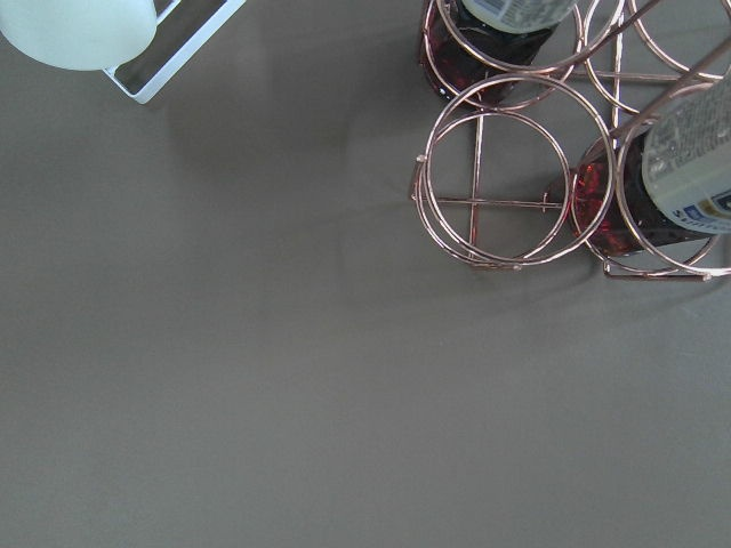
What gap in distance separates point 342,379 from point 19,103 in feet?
0.957

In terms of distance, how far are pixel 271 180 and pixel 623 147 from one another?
0.706ft

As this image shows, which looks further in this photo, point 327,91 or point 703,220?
point 327,91

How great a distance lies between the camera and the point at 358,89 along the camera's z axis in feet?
1.178

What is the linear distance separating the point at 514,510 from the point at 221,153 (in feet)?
1.024

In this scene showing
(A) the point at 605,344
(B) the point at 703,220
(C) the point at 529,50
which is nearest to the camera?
(B) the point at 703,220

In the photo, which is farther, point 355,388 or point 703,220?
point 355,388

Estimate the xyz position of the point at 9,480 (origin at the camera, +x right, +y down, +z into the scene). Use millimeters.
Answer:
(-246, 140, 365)

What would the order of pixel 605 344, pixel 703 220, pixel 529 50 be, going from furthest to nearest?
pixel 605 344, pixel 529 50, pixel 703 220

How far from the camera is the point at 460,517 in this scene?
35.7cm

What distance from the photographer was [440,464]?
0.358 metres

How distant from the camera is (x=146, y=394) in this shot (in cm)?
36.2

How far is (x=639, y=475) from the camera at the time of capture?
1.164 feet

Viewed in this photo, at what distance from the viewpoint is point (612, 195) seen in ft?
0.891

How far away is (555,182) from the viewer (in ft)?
1.165

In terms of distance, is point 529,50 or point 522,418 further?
point 522,418

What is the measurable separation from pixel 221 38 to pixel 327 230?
0.490ft

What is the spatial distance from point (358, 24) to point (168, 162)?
15.9 centimetres

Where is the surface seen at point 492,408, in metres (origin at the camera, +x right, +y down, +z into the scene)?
(0.085, 0.088, 0.357)

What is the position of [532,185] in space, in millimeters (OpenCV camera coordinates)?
(112, -62, 357)

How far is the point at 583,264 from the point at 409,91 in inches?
6.47

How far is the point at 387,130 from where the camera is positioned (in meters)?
0.359

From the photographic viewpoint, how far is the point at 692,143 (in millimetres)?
213
